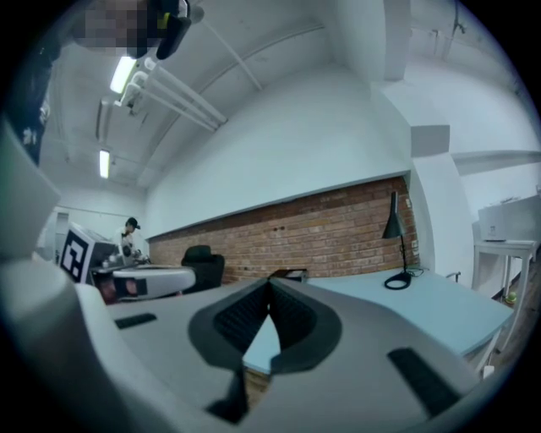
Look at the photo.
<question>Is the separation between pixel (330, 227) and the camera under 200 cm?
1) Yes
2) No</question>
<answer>1</answer>
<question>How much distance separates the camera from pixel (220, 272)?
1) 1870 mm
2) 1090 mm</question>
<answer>2</answer>
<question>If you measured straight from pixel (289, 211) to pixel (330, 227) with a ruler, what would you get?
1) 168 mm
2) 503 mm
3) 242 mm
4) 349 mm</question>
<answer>4</answer>
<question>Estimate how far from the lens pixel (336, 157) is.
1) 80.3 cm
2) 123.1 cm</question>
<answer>1</answer>
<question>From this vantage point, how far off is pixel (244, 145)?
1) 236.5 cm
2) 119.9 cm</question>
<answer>2</answer>
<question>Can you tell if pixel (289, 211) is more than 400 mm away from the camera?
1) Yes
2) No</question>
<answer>1</answer>
